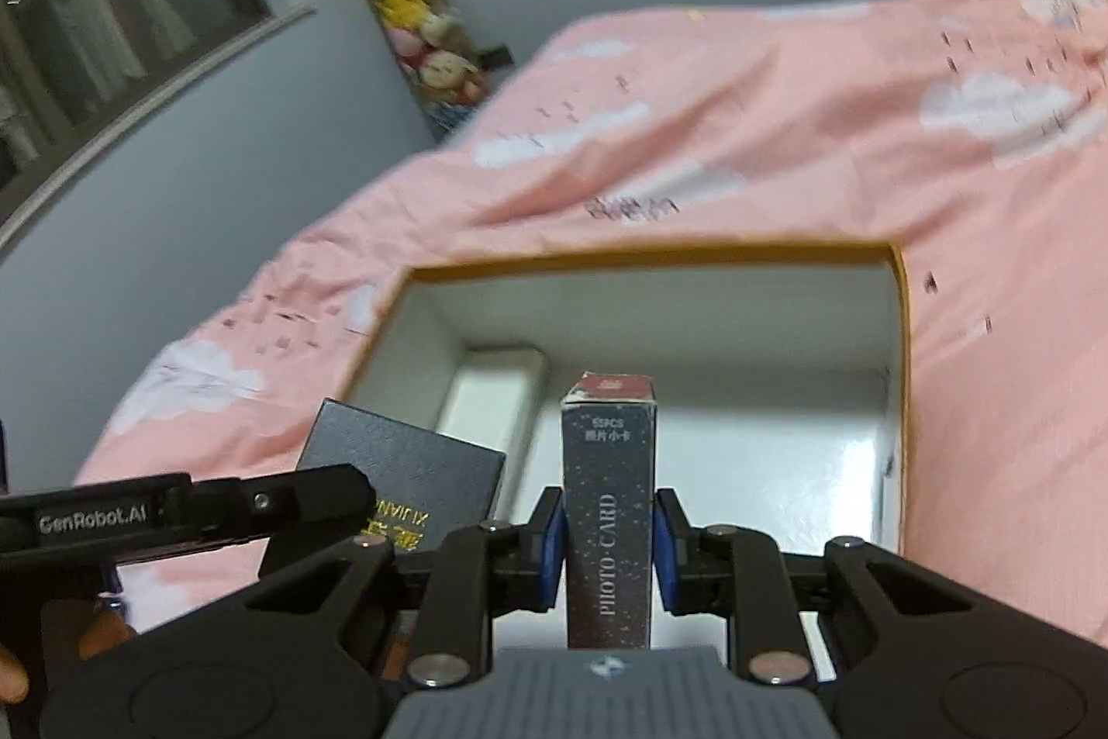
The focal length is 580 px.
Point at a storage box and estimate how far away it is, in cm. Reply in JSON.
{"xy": [660, 255], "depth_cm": 29.7}
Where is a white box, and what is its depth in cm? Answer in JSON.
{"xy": [495, 392], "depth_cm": 39.8}
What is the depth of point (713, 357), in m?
0.363
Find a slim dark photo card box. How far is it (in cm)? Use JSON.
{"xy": [609, 508], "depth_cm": 11.9}
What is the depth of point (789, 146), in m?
0.486
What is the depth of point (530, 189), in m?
0.558
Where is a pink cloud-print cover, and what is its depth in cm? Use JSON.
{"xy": [1046, 213], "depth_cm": 36.7}
